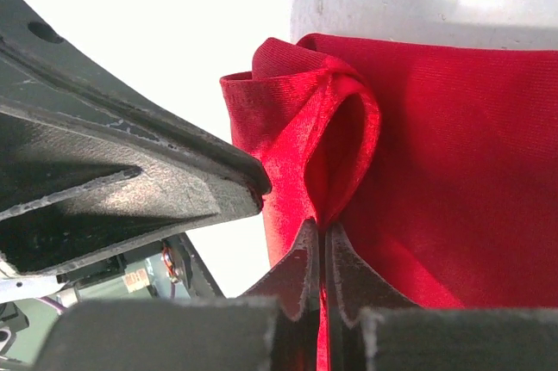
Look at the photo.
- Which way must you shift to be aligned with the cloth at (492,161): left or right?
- Right
